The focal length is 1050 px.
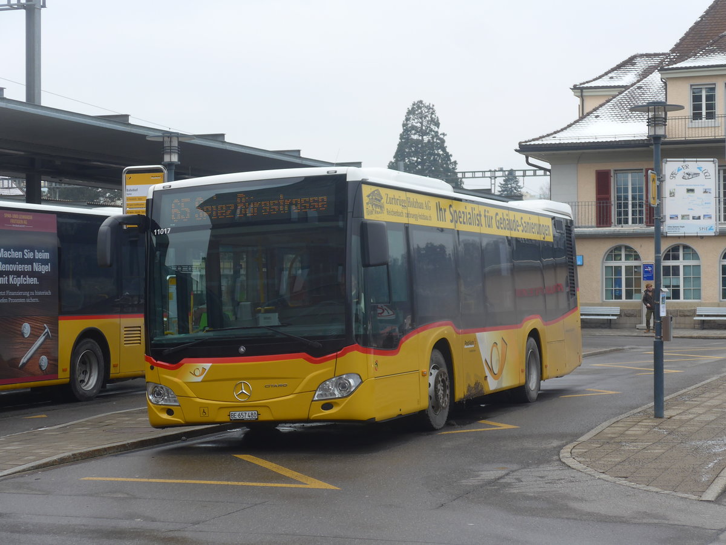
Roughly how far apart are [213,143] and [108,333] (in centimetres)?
828

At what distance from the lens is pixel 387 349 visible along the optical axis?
432 inches

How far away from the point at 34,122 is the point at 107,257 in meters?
11.3

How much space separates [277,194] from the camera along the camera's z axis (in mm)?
10859

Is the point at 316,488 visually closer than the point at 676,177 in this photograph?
Yes

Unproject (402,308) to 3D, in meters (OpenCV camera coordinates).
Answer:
(0.43, 0.39, 11.38)

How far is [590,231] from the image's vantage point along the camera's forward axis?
44562mm

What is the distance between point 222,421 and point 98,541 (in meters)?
3.86

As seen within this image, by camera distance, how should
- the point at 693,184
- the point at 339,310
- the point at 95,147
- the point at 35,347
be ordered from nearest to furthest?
the point at 339,310
the point at 35,347
the point at 95,147
the point at 693,184

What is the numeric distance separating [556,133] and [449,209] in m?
34.5

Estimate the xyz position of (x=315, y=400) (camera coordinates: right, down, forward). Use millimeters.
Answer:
(-473, 1273, 10430)

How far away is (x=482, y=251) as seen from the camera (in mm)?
14094

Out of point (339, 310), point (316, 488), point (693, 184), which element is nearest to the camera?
point (316, 488)

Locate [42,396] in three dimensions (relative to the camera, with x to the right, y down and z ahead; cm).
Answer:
(-589, 227, 1925)

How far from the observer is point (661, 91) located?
4825cm

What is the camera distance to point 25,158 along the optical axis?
2683 cm

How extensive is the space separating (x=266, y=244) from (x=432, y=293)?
2.41 m

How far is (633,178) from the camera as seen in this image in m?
45.3

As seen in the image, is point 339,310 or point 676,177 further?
point 676,177

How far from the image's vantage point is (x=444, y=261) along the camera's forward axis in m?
12.8

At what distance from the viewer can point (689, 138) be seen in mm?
43594

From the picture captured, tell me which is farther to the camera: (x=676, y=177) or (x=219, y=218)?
(x=676, y=177)

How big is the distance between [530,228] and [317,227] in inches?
254
